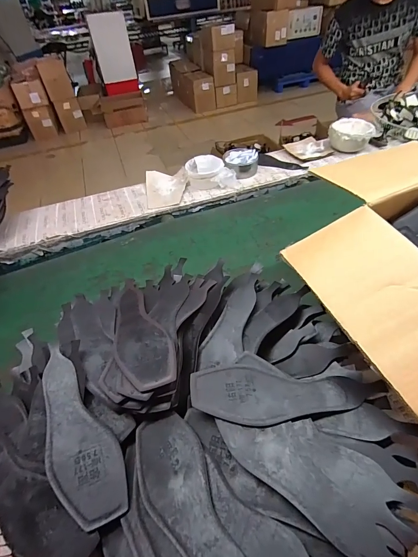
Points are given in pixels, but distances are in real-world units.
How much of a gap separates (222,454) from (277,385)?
0.343 ft

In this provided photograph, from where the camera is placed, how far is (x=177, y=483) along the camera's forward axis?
0.33m

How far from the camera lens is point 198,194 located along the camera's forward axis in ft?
3.10

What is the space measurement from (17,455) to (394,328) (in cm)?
49.9

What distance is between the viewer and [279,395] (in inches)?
14.30

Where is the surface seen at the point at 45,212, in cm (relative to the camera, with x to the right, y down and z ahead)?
(-51.3, -20.5, 92.2)

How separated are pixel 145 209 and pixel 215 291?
1.664 feet

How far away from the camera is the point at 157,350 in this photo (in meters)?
0.41

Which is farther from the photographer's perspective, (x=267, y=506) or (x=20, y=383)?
(x=20, y=383)

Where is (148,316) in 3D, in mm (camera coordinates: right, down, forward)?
(-95, 60, 463)

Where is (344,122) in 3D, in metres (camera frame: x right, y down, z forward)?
(0.489, -0.562, 1.060)

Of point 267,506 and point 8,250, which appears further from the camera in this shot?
point 8,250

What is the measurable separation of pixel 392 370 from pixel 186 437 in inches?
9.82

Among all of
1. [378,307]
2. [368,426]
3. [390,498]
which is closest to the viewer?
[390,498]

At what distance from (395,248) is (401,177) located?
0.30 metres

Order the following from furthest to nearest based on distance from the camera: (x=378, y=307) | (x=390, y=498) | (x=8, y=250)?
(x=8, y=250), (x=378, y=307), (x=390, y=498)

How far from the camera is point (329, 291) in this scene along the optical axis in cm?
40.3

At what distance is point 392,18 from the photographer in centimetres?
132.5

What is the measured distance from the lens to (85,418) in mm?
388

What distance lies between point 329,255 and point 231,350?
0.20m

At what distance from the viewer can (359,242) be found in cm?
42.2

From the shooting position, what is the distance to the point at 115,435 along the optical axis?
38.5 cm

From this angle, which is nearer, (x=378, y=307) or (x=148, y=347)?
(x=378, y=307)
